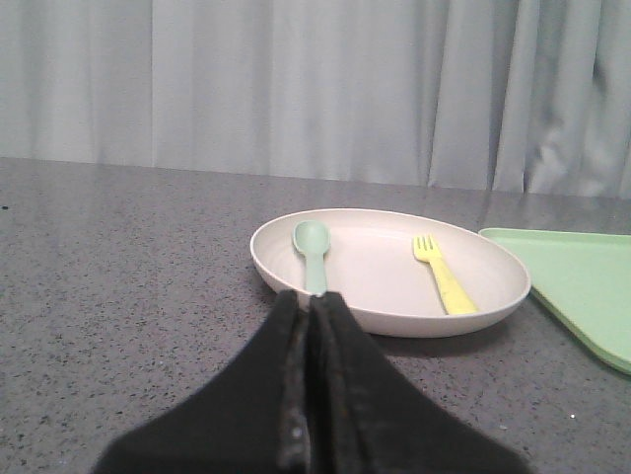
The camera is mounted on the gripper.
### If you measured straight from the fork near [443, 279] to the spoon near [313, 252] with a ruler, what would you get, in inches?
About 4.5 inches.

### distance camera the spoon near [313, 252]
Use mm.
About 429 millimeters.

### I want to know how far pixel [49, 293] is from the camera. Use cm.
About 35.0 centimeters.

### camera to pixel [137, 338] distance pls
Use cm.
About 30.4 centimeters.

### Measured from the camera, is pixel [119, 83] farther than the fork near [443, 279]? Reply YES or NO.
YES.

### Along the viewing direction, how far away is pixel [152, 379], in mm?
About 268 millimeters.

